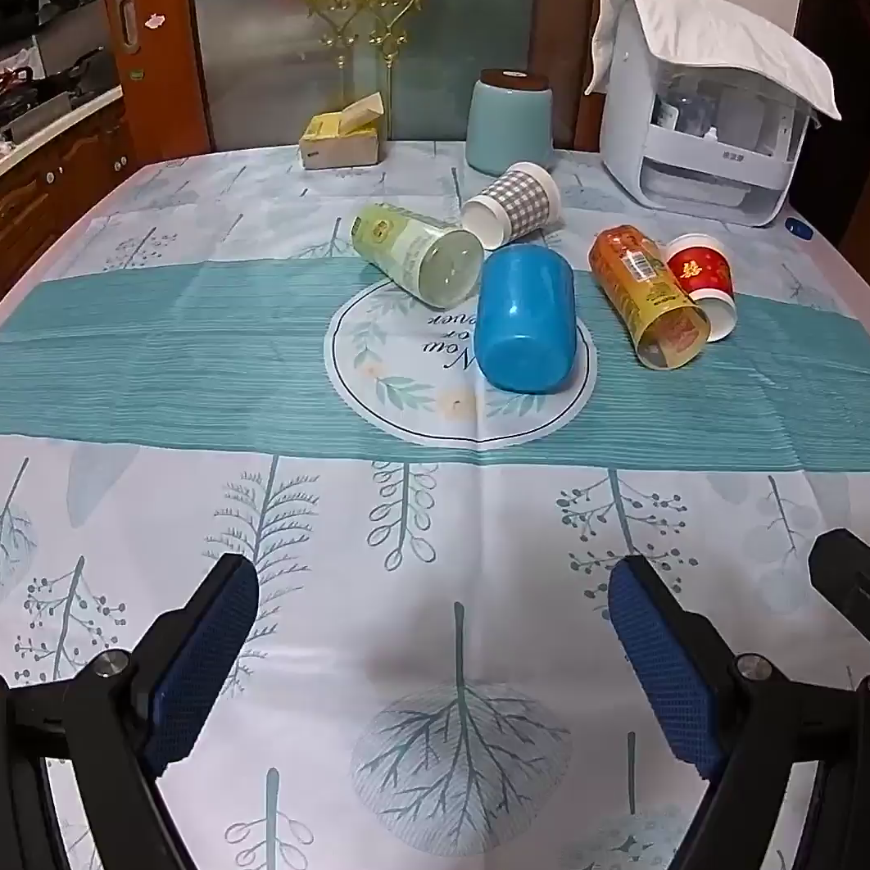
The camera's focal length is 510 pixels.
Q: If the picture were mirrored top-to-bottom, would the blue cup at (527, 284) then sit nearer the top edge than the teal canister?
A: yes
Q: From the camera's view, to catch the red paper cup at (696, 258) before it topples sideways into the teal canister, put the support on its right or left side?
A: left
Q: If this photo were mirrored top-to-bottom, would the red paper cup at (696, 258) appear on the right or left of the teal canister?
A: right
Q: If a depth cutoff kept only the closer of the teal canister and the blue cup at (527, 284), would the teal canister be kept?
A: no
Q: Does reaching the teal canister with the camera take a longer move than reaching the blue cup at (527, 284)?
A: yes
